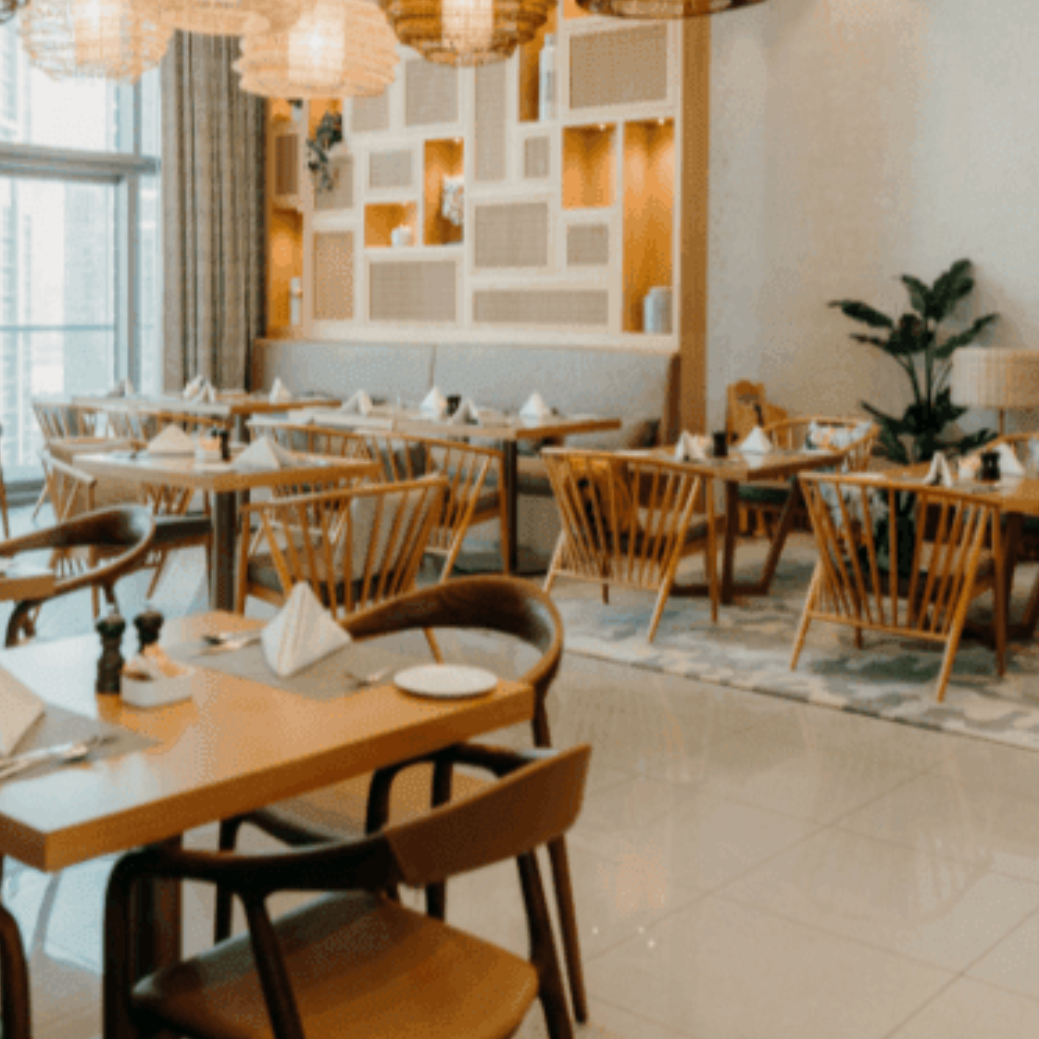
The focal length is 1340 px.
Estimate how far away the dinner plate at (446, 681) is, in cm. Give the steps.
Edges: (393, 681), (497, 681)
Physical size ≈ 17.2 cm
Apparent size = 497 - 393 = 104 px
Depth = focal length × physical size / apparent size = 1340 × 17.2 / 104 = 221.6 cm
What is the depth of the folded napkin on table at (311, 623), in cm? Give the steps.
Edges: (265, 661), (328, 610)
Physical size ≈ 14.4 cm
Apparent size = √((328 - 265)² + (661 - 610)²) = 81 px
Depth = focal length × physical size / apparent size = 1340 × 14.4 / 81 = 238.2 cm
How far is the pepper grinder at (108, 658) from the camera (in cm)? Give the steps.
Edges: (111, 612), (108, 694)
Physical size ≈ 13.5 cm
Apparent size = √((111 - 108)² + (694 - 612)²) = 82 px
Depth = focal length × physical size / apparent size = 1340 × 13.5 / 82 = 220.6 cm
